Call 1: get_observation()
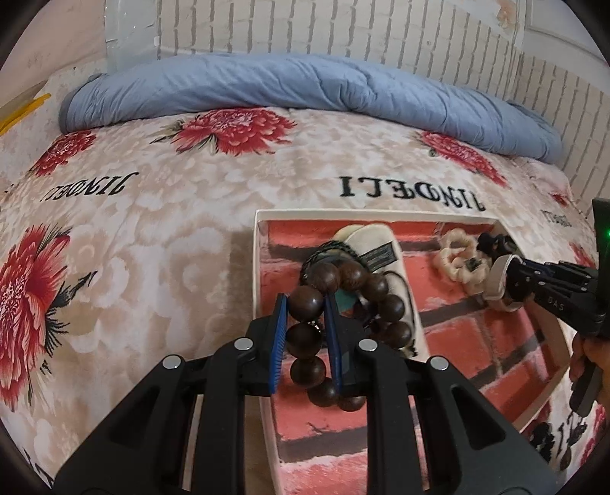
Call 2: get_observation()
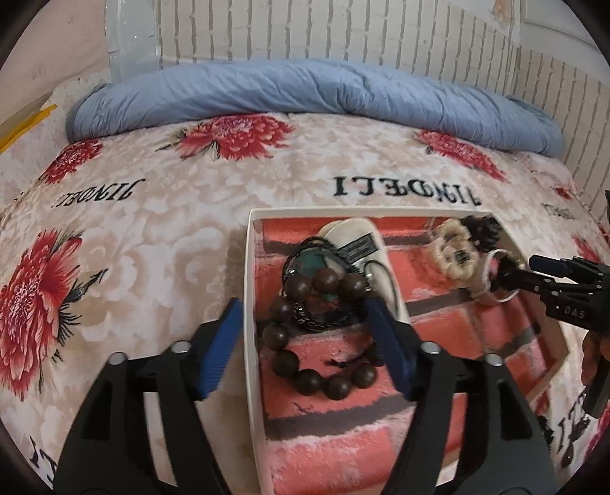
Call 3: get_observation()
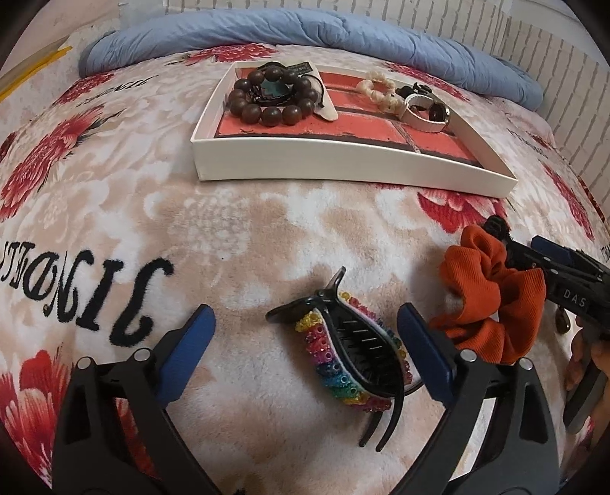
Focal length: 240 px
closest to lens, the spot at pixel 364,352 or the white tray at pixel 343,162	The spot at pixel 364,352
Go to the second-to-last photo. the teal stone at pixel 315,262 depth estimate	17.4cm
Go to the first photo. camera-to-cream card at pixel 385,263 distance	17.1cm
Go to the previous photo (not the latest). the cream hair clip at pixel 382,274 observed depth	18.4cm
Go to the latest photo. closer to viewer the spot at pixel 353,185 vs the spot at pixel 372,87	The spot at pixel 353,185
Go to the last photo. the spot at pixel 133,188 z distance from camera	14.9cm
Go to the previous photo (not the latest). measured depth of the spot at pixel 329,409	13.0cm
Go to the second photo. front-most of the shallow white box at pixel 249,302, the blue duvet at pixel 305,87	The shallow white box
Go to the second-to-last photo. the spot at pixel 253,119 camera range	50.0cm
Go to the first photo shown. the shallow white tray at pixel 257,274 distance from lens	16.4cm
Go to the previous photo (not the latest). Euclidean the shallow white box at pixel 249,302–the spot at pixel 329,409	9.5cm
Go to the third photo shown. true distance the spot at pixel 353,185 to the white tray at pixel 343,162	2.5cm
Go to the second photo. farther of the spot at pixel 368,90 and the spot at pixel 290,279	The spot at pixel 368,90
